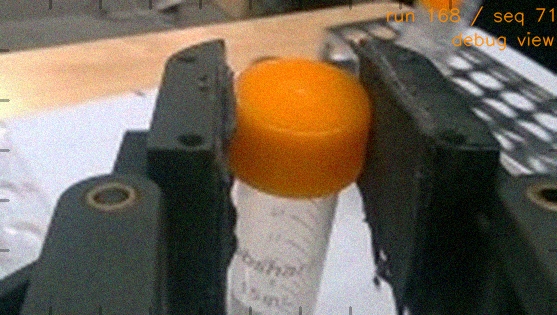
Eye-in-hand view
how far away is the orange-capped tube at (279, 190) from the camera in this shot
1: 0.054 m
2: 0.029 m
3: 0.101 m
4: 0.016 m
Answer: 3
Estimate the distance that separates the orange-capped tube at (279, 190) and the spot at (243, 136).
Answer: 0.010 m
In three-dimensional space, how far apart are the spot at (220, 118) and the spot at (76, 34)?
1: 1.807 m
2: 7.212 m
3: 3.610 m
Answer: 1
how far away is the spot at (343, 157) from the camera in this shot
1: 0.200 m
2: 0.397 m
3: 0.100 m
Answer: 3
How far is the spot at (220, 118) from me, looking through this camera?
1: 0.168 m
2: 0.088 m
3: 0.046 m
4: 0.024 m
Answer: 2
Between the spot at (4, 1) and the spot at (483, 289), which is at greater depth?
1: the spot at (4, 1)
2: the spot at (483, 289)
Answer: 1
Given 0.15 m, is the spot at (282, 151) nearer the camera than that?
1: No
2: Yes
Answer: 2
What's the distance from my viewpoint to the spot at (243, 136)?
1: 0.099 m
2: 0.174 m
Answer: 1
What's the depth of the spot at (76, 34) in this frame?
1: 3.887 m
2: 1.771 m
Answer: 2
